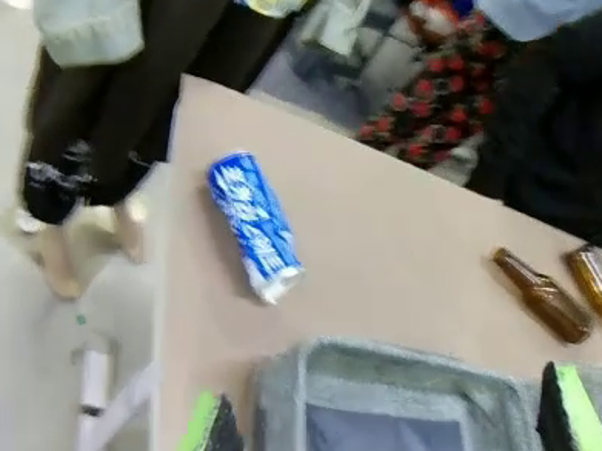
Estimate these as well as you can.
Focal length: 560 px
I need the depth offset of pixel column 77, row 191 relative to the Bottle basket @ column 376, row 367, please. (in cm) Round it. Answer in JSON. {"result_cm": 51}
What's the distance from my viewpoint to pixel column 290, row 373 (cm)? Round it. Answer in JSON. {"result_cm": 40}
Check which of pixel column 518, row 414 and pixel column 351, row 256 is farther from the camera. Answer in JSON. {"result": "pixel column 351, row 256"}
